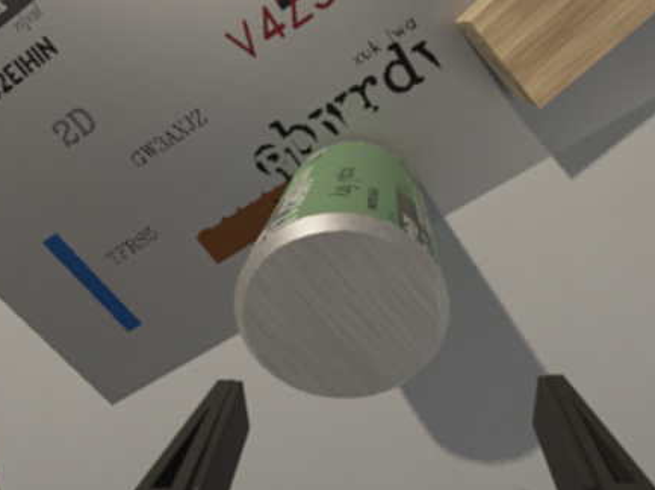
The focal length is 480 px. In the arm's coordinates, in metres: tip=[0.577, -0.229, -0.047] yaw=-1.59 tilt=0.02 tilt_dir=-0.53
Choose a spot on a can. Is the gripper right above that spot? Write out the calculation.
Can: pixel (345, 277)
Going straight down, the gripper lands at: (386, 292)
Offset right in the picture ≈ -0.013 m
Offset up in the picture ≈ 0.006 m
Picture right, in the arm's axes = (cos(yaw), sin(yaw)) = (cos(-1.59), sin(-1.59)) = (-0.019, -1.000)
Picture up, in the arm's axes = (-sin(yaw), cos(yaw)) = (1.000, -0.019)
Move = offset right · picture right + offset up · picture up = -0.013 · (-0.019, -1.000) + 0.006 · (1.000, -0.019) = (0.006, 0.013) m
Goal = tip + move = (0.577, -0.229) + (0.006, 0.013) = (0.583, -0.216) m
Distance to move = √(0.006² + 0.013²) = 0.014 m
Lined up (within 0.02 m)? 0.014 < 0.02, so yes
